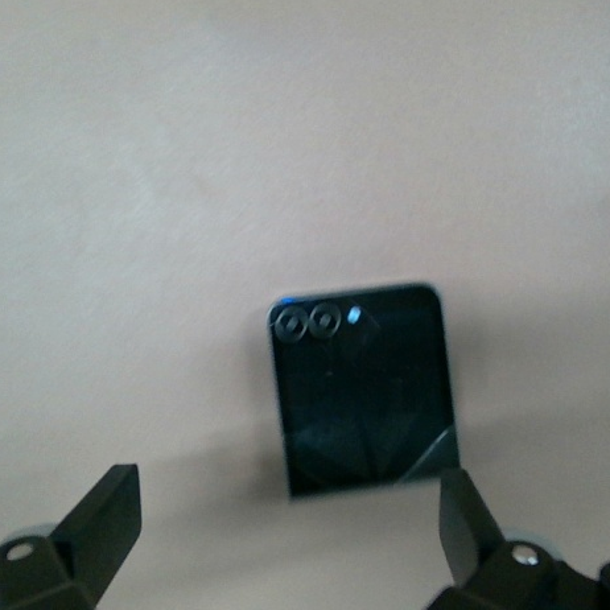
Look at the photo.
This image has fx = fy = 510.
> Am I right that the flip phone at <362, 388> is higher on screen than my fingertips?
Yes.
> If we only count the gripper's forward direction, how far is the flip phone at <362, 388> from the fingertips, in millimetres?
Roughly 57 mm ahead of the tips.
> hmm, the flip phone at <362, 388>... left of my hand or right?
Pretty sure it's right.
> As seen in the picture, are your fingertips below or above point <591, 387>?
The fingertips appear below point <591, 387> in the picture.
